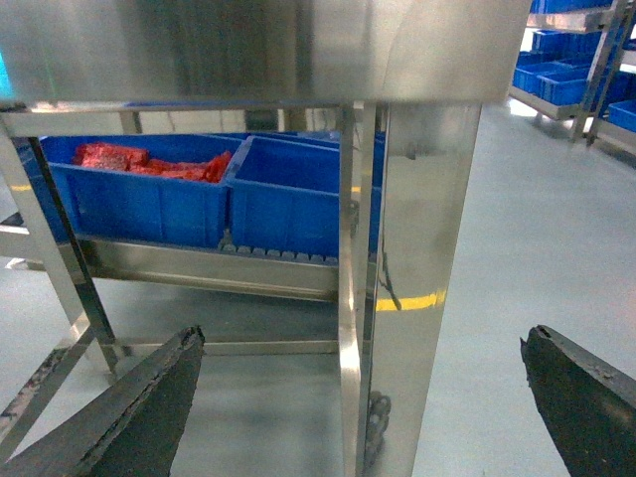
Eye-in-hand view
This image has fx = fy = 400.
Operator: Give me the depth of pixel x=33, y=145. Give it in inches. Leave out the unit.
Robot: 27.7
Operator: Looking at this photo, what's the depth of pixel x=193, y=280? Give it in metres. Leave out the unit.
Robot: 0.949
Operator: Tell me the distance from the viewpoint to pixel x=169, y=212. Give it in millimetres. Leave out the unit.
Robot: 903
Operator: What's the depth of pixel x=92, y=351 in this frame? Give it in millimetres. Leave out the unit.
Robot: 887
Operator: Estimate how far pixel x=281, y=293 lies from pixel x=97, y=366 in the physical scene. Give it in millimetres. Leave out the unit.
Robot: 455
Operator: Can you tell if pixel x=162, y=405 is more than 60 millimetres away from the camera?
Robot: yes
